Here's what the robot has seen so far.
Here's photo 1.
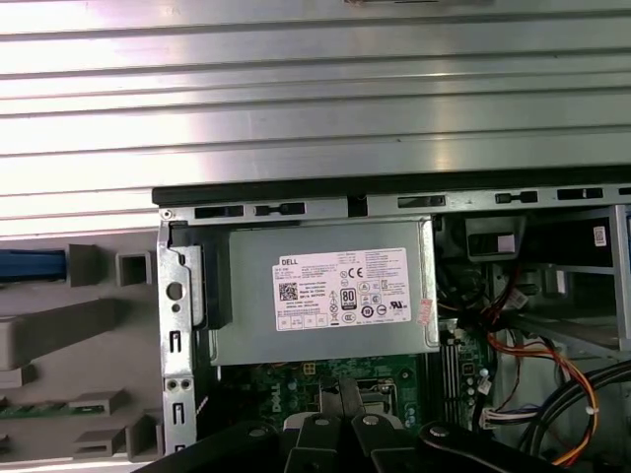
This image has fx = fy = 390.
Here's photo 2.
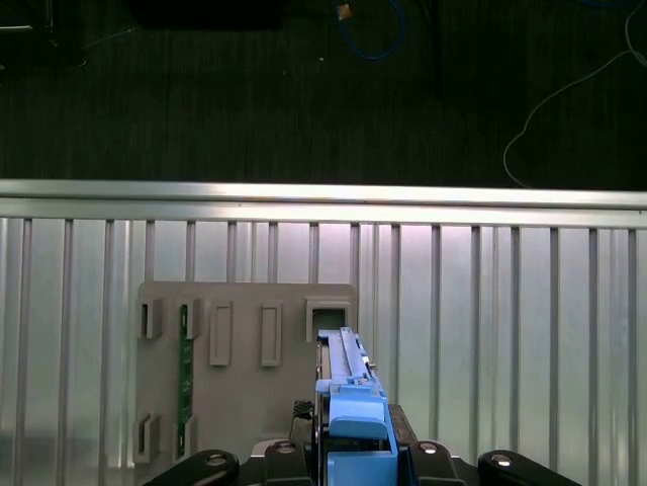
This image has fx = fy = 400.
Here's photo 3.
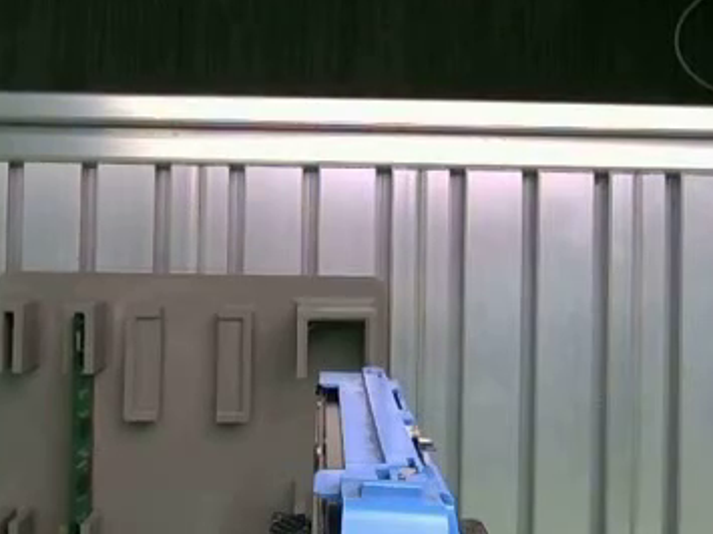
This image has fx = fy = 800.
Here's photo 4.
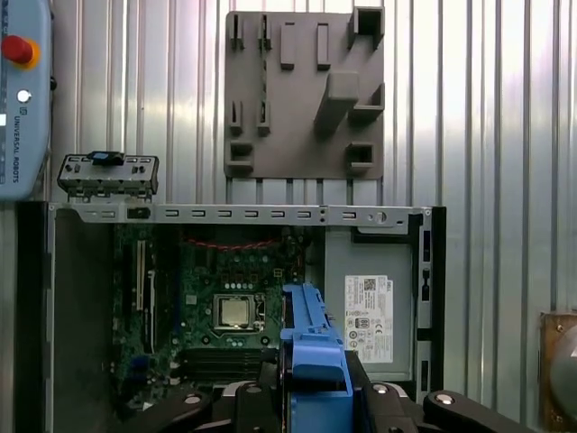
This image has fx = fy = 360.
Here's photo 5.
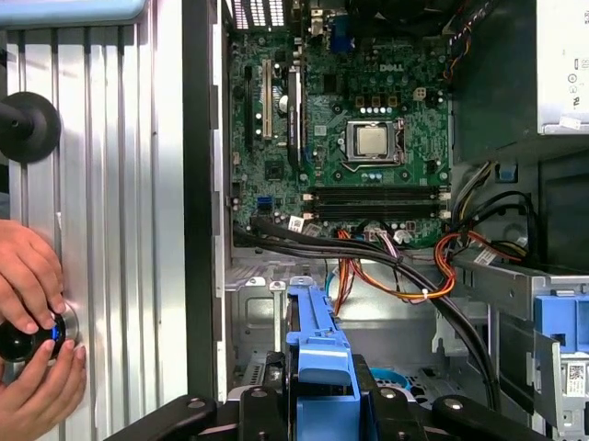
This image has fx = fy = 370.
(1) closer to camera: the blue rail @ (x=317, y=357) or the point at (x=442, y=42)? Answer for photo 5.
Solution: the blue rail @ (x=317, y=357)
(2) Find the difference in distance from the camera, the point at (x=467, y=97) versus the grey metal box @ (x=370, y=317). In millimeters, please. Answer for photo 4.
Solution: approximately 163 mm
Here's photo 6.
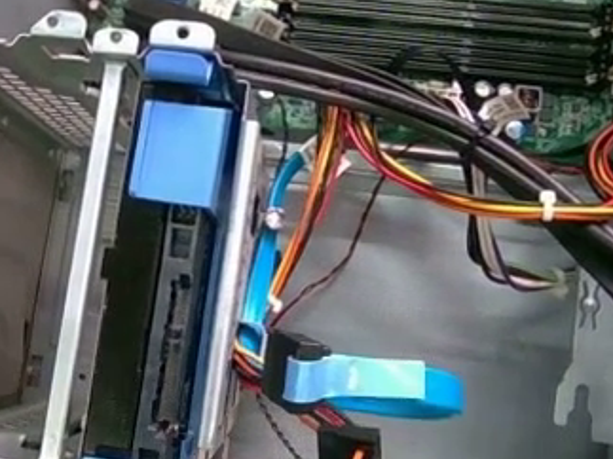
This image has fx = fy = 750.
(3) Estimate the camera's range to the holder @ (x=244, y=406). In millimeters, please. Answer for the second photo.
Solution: approximately 372 mm
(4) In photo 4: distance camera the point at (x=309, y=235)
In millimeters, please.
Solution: approximately 450 mm
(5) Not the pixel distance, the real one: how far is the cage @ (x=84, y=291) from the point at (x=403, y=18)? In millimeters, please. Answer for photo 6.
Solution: approximately 210 mm
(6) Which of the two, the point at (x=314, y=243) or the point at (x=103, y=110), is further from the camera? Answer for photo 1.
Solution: the point at (x=103, y=110)
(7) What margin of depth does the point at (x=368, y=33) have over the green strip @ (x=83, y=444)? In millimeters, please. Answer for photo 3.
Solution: approximately 848 mm
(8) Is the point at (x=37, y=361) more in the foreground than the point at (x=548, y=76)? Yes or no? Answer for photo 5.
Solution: no
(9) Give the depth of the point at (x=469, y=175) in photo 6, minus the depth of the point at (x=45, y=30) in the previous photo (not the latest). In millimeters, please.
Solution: -147 mm
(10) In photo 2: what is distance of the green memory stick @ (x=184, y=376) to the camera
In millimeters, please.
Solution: approximately 356 mm
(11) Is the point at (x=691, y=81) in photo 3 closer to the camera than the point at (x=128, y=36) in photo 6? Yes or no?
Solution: no
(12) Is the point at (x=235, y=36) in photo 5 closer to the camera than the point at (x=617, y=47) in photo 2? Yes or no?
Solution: yes
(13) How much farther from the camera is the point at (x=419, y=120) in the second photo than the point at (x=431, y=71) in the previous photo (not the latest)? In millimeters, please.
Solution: 829 mm
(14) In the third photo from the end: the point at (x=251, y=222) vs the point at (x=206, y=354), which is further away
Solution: the point at (x=206, y=354)
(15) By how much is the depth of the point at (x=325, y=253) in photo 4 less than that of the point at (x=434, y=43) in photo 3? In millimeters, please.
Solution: 946 mm
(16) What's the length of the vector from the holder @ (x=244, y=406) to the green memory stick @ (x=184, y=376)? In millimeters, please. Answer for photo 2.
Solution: approximately 62 mm
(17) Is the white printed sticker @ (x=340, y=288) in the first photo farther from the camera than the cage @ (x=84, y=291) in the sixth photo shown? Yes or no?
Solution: yes
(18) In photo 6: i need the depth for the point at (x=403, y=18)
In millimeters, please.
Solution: approximately 339 mm
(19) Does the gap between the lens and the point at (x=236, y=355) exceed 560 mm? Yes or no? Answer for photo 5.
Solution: no
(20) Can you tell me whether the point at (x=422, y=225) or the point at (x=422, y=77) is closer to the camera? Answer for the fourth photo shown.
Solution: the point at (x=422, y=225)
